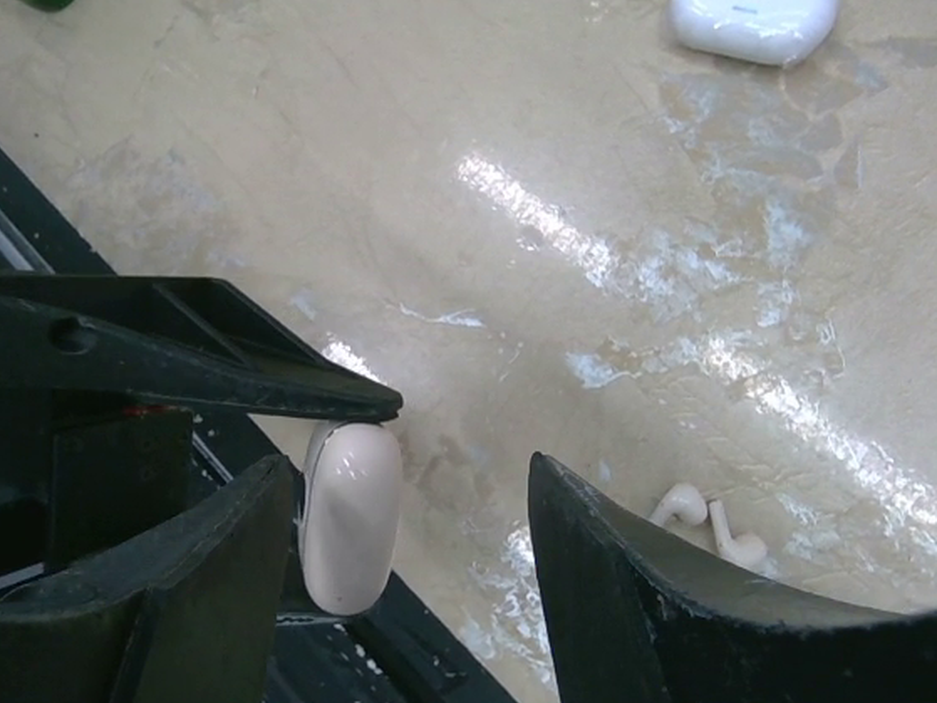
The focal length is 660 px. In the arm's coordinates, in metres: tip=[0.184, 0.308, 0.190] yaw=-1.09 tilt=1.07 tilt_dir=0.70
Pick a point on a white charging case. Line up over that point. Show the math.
White charging case: at (760, 19)
Going straight down, the gripper lands at: (548, 478)
Error right in the image ≈ 0.100 m
Error up in the image ≈ 0.190 m
Image right, in the arm's axes = (cos(yaw), sin(yaw)) = (cos(-1.09), sin(-1.09)) = (0.462, -0.887)
Image up, in the arm's axes = (-sin(yaw), cos(yaw)) = (0.887, 0.462)
Move = error right × image right + error up × image up = 0.100 × (0.462, -0.887) + 0.190 × (0.887, 0.462) = (0.215, -0.001) m
New position = tip + move = (0.184, 0.308) + (0.215, -0.001) = (0.399, 0.307) m
Length of the move = √(0.215² + (-0.001)²) = 0.215 m
Already lined up (within 0.02 m)? 0.215 ≥ 0.02, so no
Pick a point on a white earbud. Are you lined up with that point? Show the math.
White earbud: at (745, 551)
Going straight down, the gripper lands at: (548, 478)
Error right in the image ≈ 0.082 m
Error up in the image ≈ -0.030 m
Image right, in the arm's axes = (cos(yaw), sin(yaw)) = (cos(-1.09), sin(-1.09)) = (0.462, -0.887)
Image up, in the arm's axes = (-sin(yaw), cos(yaw)) = (0.887, 0.462)
Move = error right × image right + error up × image up = 0.082 × (0.462, -0.887) + (-0.030) × (0.887, 0.462) = (0.011, -0.087) m
New position = tip + move = (0.184, 0.308) + (0.011, -0.087) = (0.195, 0.221) m
Length of the move = √(0.011² + (-0.087)²) = 0.088 m
Lined up (within 0.02 m)? 0.088 ≥ 0.02, so no
